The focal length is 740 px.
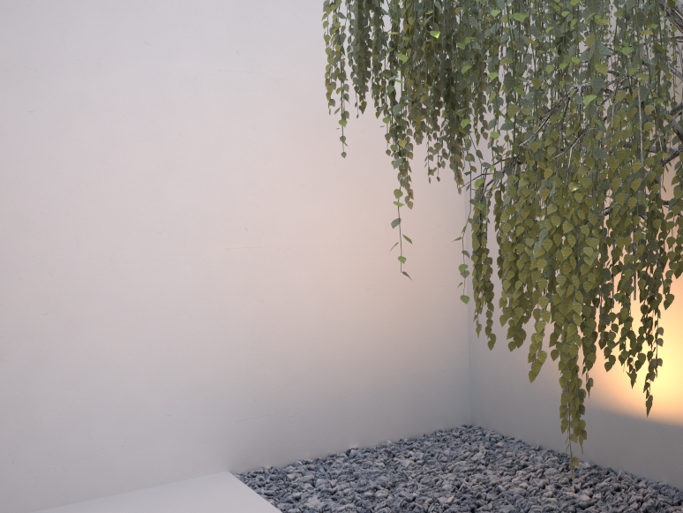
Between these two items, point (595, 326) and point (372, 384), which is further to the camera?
point (372, 384)

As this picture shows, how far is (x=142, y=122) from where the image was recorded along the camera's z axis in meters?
3.79

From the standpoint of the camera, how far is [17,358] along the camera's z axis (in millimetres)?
3576

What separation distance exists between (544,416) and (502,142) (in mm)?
1548

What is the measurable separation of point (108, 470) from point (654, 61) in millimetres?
3154

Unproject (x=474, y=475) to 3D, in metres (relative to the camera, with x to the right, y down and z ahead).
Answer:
(0.64, 1.05, 3.47)

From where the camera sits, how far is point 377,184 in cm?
427

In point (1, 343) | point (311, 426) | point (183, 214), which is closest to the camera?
point (1, 343)

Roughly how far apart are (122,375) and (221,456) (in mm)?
631

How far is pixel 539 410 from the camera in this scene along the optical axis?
3.89 metres

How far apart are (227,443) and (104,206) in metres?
1.29

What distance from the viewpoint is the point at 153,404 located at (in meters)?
3.79

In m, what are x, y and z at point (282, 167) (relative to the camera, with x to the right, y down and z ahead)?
(-0.30, -0.46, 4.06)

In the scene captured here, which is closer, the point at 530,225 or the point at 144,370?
the point at 530,225

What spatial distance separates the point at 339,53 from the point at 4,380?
7.36ft

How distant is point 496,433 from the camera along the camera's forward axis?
4.23m

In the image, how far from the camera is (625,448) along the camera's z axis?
330cm

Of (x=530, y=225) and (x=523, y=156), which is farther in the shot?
(x=523, y=156)

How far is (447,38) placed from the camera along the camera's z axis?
6.95 feet

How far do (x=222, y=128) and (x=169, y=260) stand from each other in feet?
2.29

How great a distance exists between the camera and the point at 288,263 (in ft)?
13.3

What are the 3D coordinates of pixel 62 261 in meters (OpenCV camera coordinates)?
(-1.21, 0.03, 3.65)

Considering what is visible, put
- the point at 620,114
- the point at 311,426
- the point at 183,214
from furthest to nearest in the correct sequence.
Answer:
the point at 311,426 → the point at 183,214 → the point at 620,114
